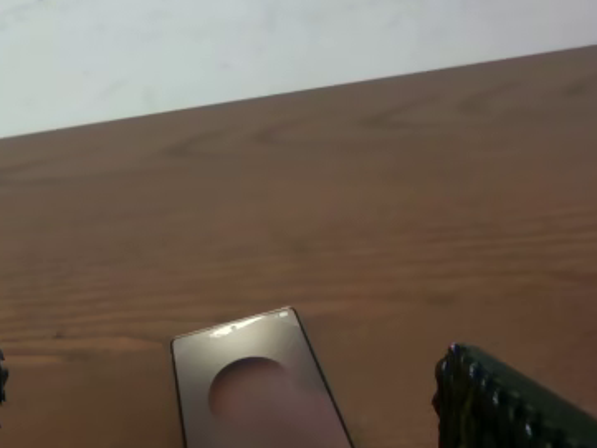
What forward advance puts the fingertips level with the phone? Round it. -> 0.10m
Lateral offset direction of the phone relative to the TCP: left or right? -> right
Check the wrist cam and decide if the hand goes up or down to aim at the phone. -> down
